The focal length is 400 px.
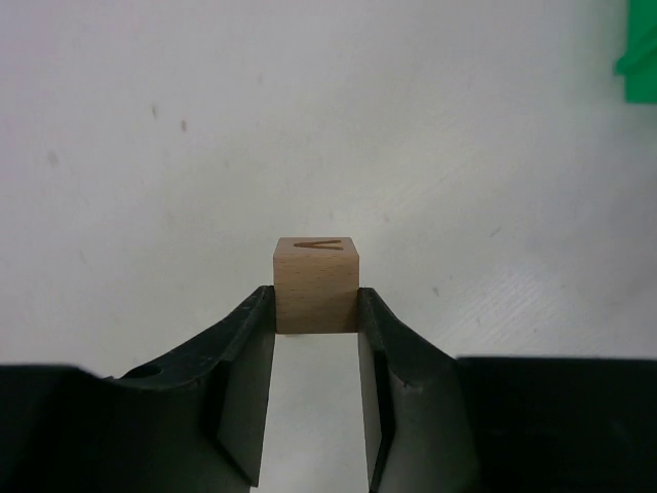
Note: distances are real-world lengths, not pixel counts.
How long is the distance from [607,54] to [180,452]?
1.327ft

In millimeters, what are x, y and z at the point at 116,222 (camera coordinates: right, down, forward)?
(-177, -22, 321)

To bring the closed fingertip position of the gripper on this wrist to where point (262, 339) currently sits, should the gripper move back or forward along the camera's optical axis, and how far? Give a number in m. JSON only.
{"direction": "back", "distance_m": 0.030}

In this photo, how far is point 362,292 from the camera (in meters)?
0.139

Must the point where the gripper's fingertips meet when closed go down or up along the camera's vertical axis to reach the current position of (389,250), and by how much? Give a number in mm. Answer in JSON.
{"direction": "up", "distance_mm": 24}

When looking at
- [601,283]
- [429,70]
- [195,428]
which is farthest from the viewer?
[429,70]

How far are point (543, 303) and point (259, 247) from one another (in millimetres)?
224

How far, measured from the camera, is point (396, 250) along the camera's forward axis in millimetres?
312

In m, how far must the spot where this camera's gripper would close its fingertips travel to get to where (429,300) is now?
0.179

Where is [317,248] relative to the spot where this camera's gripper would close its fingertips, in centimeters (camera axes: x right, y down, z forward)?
(0.2, -2.5, 0.4)

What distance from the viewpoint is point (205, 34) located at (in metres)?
0.337

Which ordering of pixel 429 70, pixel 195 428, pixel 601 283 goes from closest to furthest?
pixel 195 428 < pixel 601 283 < pixel 429 70

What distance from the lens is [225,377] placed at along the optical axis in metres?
0.078

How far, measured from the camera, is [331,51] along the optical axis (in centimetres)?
33.2

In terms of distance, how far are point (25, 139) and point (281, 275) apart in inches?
12.94

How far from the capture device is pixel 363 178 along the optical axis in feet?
1.050

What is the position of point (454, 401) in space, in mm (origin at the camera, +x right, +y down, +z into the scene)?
(13, 17, 44)

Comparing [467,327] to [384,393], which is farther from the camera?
[467,327]

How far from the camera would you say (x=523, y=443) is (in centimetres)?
3.0

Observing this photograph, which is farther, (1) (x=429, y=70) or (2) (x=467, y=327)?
(1) (x=429, y=70)

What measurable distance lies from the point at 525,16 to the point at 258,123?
0.238 metres

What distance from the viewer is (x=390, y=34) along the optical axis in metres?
0.331

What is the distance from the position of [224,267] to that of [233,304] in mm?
30

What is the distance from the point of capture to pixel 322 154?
1.062ft

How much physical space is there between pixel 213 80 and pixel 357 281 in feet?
0.878

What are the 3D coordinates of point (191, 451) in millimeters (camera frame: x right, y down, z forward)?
(-23, 32, 63)

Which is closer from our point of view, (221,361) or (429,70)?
(221,361)
